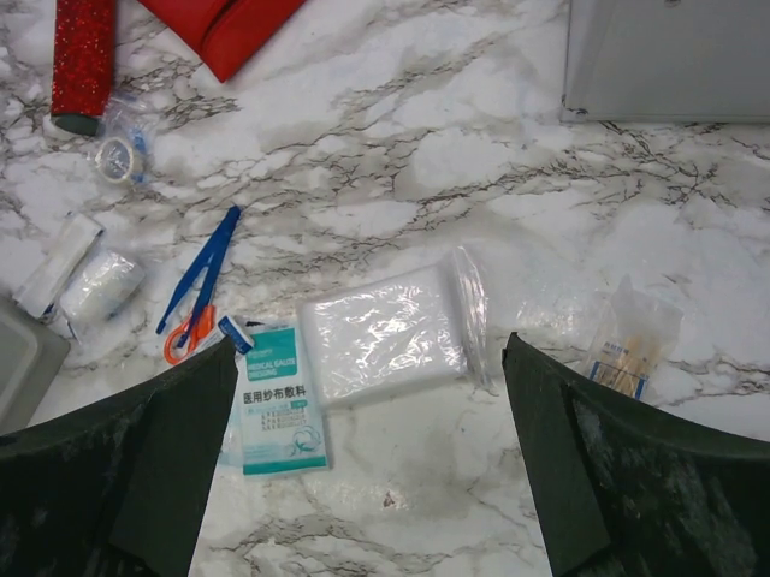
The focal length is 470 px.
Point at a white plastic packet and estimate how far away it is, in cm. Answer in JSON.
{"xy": [638, 333], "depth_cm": 27.8}
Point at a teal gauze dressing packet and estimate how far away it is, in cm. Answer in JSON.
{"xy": [282, 420], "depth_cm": 30.8}
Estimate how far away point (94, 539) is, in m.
0.078
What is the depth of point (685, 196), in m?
0.285
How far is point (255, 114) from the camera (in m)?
0.356
